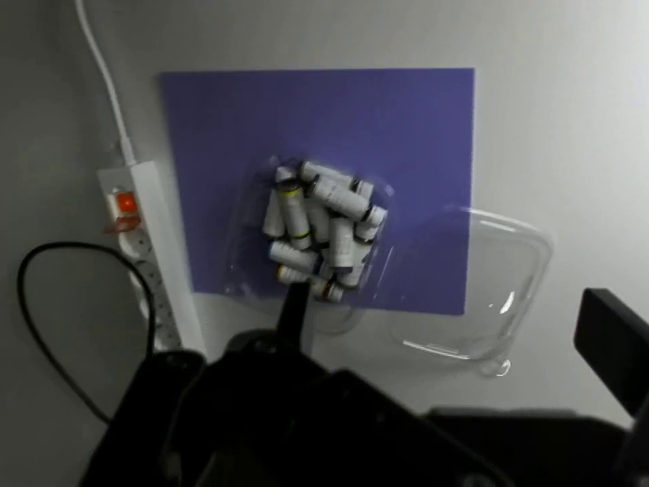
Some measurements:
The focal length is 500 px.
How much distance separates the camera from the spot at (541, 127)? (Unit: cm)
45.7cm

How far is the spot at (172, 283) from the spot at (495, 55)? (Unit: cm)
43.3cm

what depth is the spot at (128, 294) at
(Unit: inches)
26.0in

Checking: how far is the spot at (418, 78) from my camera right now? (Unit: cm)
47.0cm

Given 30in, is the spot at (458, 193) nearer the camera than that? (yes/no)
Yes

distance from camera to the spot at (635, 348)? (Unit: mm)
124mm

